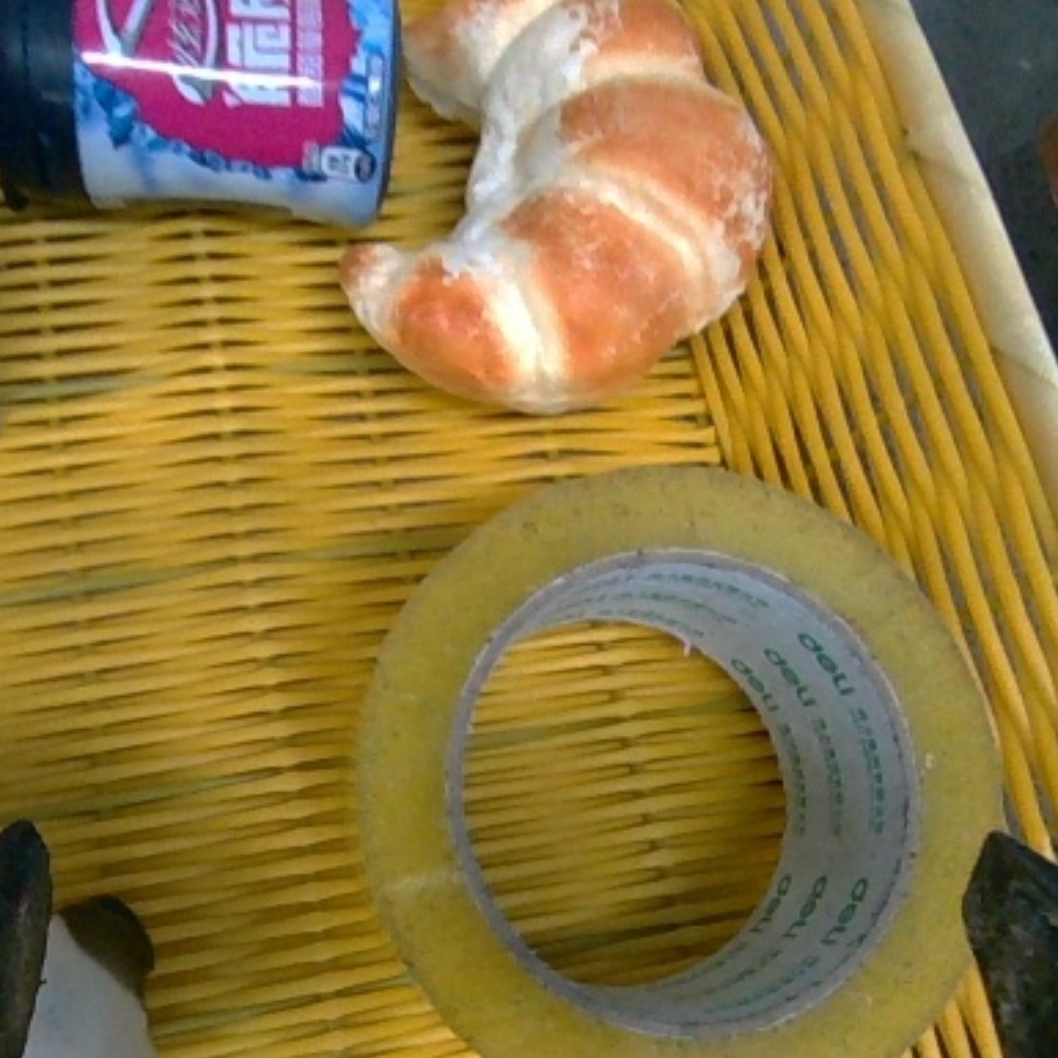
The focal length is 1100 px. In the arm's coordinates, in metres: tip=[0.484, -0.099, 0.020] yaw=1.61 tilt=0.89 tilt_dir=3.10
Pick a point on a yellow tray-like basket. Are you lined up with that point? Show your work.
Yellow tray-like basket: pixel (103, 622)
Going straight down, the gripper lands at: (404, 953)
Error right in the picture ≈ -0.057 m
Error up in the picture ≈ 0.068 m
Picture right, in the arm's axes = (cos(yaw), sin(yaw)) = (cos(1.61), sin(1.61)) = (-0.039, 0.999)
Picture up, in the arm's axes = (-sin(yaw), cos(yaw)) = (-0.999, -0.039)
Move = error right · picture right + error up · picture up = -0.057 · (-0.039, 0.999) + 0.068 · (-0.999, -0.039) = (-0.066, -0.060) m
New position = tip + move = (0.484, -0.099) + (-0.066, -0.060) = (0.418, -0.159) m
Distance to move = √((-0.066)² + (-0.060)²) = 0.089 m
Lined up (within 0.02 m)? 0.089 ≥ 0.02, so no
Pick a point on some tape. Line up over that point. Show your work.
Tape: pixel (773, 1029)
Going straight down, the gripper lands at: (404, 953)
Error right in the picture ≈ 0.061 m
Error up in the picture ≈ -0.010 m
Picture right, in the arm's axes = (cos(yaw), sin(yaw)) = (cos(1.61), sin(1.61)) = (-0.039, 0.999)
Picture up, in the arm's axes = (-sin(yaw), cos(yaw)) = (-0.999, -0.039)
Move = error right · picture right + error up · picture up = 0.061 · (-0.039, 0.999) + (-0.010) · (-0.999, -0.039) = (0.008, 0.061) m
New position = tip + move = (0.484, -0.099) + (0.008, 0.061) = (0.492, -0.038) m
Distance to move = √(0.008² + 0.061²) = 0.062 m
Lined up already (within 0.02 m)? 0.062 ≥ 0.02, so no
